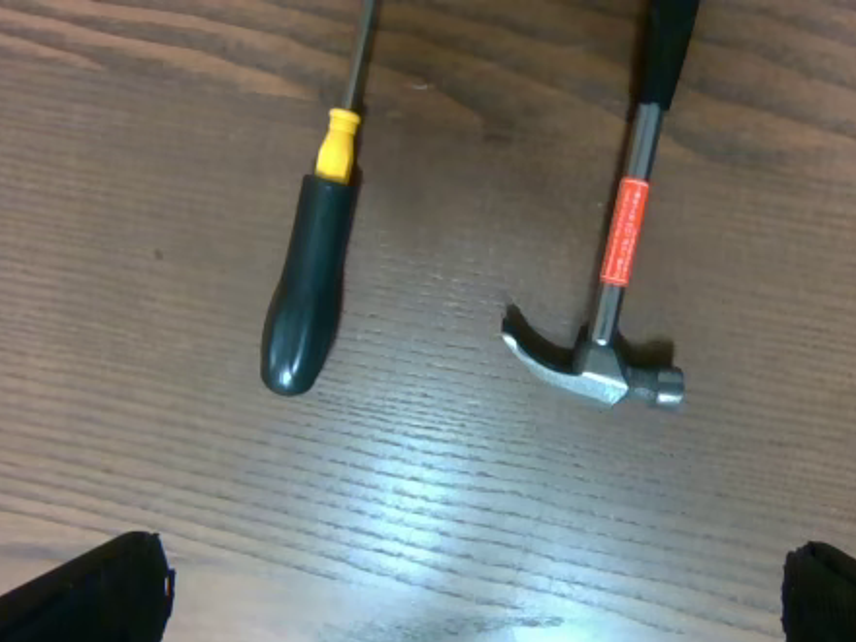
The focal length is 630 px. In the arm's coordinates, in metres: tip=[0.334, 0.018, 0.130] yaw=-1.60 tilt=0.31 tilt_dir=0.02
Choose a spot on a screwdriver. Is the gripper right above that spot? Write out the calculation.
Screwdriver: pixel (303, 313)
Going straight down, the gripper lands at: (481, 383)
Gap right in the picture ~ -0.061 m
Gap up in the picture ~ 0.027 m
Picture right, in the arm's axes = (cos(yaw), sin(yaw)) = (cos(-1.60), sin(-1.60)) = (-0.029, -1.000)
Picture up, in the arm's axes = (-sin(yaw), cos(yaw)) = (1.000, -0.029)
Move = gap right * picture right + gap up * picture up = -0.061 * (-0.029, -1.000) + 0.027 * (1.000, -0.029) = (0.029, 0.060) m
Target = tip + move = (0.334, 0.018) + (0.029, 0.060) = (0.363, 0.078) m
Distance to move = sqrt(0.029**2 + 0.060**2) = 0.067 m
Lined up (within 0.02 m)? 0.067 >= 0.02, so no
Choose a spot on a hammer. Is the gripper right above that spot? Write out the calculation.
Hammer: pixel (592, 369)
Going straight down, the gripper lands at: (481, 383)
Gap right in the picture ~ 0.038 m
Gap up in the picture ~ 0.009 m
Picture right, in the arm's axes = (cos(yaw), sin(yaw)) = (cos(-1.60), sin(-1.60)) = (-0.029, -1.000)
Picture up, in the arm's axes = (-sin(yaw), cos(yaw)) = (1.000, -0.029)
Move = gap right * picture right + gap up * picture up = 0.038 * (-0.029, -1.000) + 0.009 * (1.000, -0.029) = (0.008, -0.038) m
Target = tip + move = (0.334, 0.018) + (0.008, -0.038) = (0.342, -0.020) m
Distance to move = sqrt(0.008**2 + (-0.038)**2) = 0.039 m
Lined up (within 0.02 m)? 0.039 >= 0.02, so no
